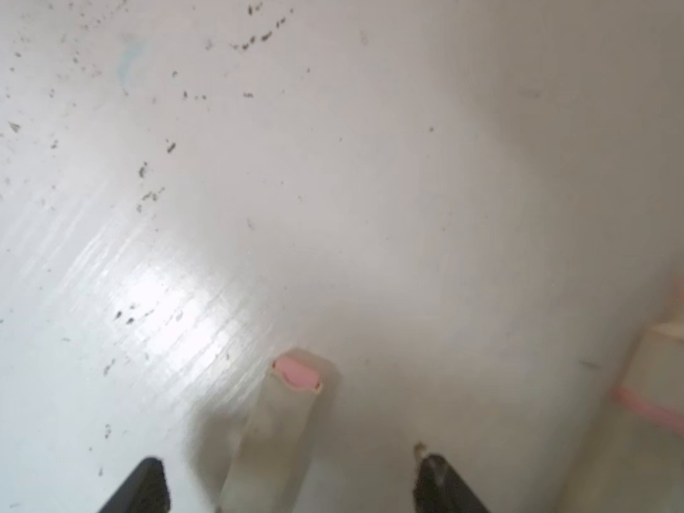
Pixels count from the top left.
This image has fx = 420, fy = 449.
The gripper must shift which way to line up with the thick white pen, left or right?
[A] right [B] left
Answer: A
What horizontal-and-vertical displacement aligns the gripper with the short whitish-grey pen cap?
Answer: left 0.4 centimetres, then up 0.5 centimetres
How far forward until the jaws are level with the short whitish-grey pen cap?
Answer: 0.6 centimetres
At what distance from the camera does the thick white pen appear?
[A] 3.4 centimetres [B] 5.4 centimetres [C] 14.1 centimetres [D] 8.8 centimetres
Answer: D
